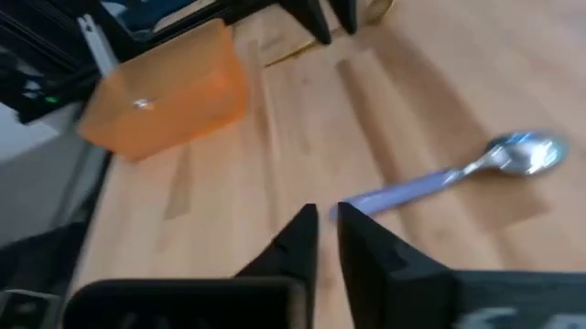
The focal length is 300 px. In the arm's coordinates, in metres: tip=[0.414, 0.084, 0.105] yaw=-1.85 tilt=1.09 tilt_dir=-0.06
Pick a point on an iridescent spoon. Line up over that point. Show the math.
Iridescent spoon: at (526, 152)
Going straight down, the gripper lands at: (381, 298)
Offset right in the image ≈ 0.114 m
Offset up in the image ≈ 0.083 m
Image right, in the arm's axes = (cos(yaw), sin(yaw)) = (cos(-1.85), sin(-1.85)) = (-0.276, -0.961)
Image up, in the arm's axes = (-sin(yaw), cos(yaw)) = (0.961, -0.276)
Move = offset right × image right + offset up × image up = 0.114 × (-0.276, -0.961) + 0.083 × (0.961, -0.276) = (0.048, -0.132) m
New position = tip + move = (0.414, 0.084) + (0.048, -0.132) = (0.462, -0.048) m
Distance to move = √(0.048² + (-0.132)²) = 0.140 m
Lined up before moving (within 0.02 m)? 0.140 ≥ 0.02, so no
